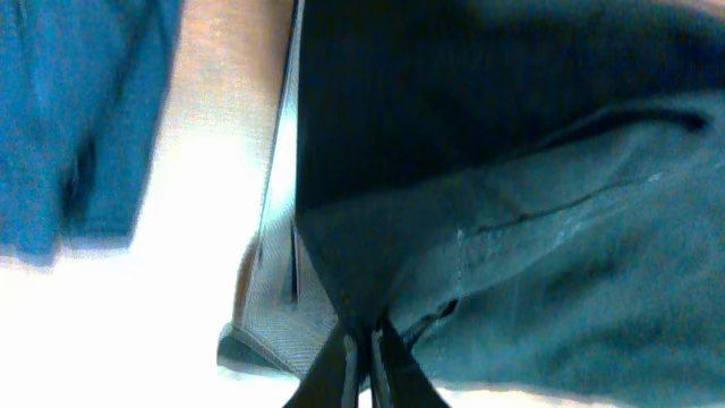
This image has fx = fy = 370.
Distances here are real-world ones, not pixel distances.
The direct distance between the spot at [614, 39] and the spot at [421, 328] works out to 20.6 centimeters.
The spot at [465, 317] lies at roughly 23.1 centimeters from the camera.
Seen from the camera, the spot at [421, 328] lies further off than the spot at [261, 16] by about 4.4 centimeters.
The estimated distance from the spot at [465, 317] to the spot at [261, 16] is 20.6 centimeters.
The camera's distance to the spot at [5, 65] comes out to 13.4 centimeters.
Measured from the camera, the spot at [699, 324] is 26.2 centimeters away.
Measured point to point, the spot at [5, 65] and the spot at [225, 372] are 19.6 centimeters apart.
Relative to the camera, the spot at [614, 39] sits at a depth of 21.4 centimeters.
